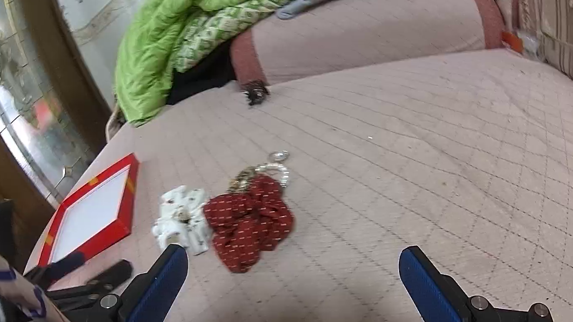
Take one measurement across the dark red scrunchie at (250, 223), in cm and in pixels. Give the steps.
Physical size ~ 8.3 cm
Edge pixels: (212, 243), (286, 205)
Size in the image = sqrt((286 - 212)**2 + (243 - 205)**2) = 83 px
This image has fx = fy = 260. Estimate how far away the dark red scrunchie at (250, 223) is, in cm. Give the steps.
Distance = focal length * physical size / size in the image = 260 * 8.3 / 83 = 26.0 cm
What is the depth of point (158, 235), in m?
0.268
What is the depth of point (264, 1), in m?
0.575
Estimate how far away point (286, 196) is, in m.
0.306
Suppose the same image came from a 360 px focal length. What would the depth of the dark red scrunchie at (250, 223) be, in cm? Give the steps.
Distance = focal length * physical size / size in the image = 360 * 8.3 / 83 = 36.0 cm
